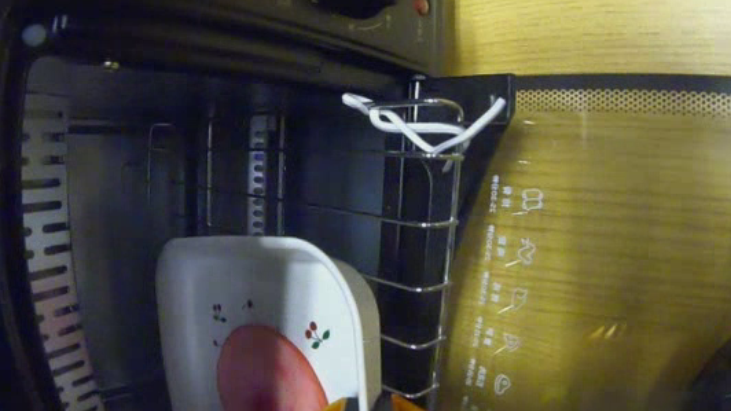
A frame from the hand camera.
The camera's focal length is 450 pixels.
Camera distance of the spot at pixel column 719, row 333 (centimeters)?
About 13.5 cm.
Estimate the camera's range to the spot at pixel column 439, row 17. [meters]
I'd estimate 0.183 m.
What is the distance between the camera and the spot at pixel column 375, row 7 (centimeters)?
Close to 14.1 cm.
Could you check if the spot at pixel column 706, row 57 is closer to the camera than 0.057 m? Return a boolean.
False
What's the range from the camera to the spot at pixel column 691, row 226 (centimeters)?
It's roughly 14.4 cm from the lens.
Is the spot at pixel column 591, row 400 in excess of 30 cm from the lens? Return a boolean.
False
